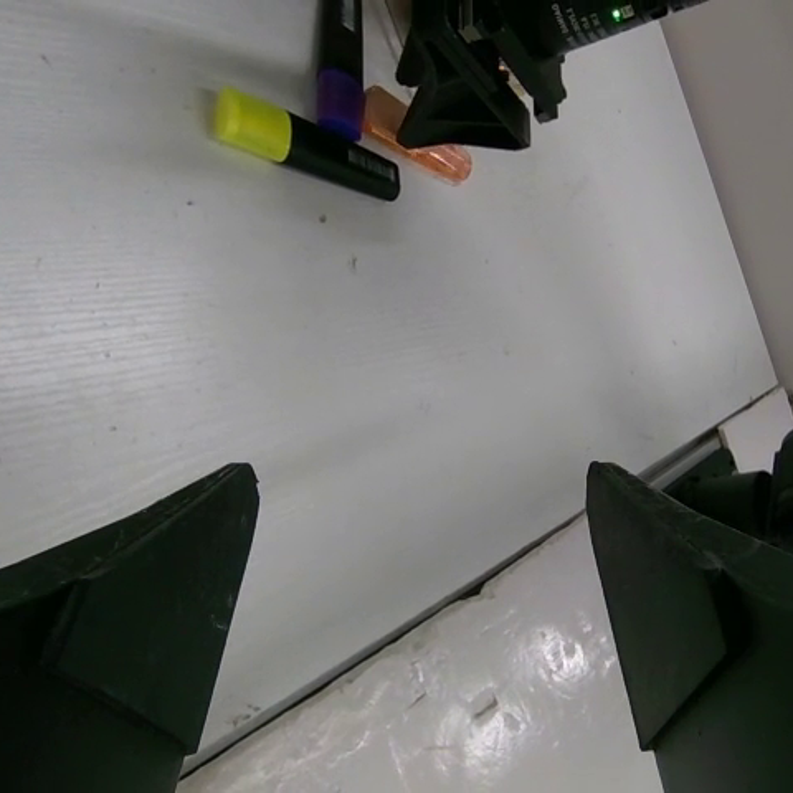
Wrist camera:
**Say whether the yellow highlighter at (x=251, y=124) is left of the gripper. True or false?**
True

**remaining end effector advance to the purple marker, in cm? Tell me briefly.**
27.2 centimetres forward.

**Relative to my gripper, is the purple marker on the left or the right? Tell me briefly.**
For the purple marker, it's left.

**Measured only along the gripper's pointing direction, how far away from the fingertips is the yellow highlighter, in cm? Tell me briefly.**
The yellow highlighter: 20.8 centimetres.

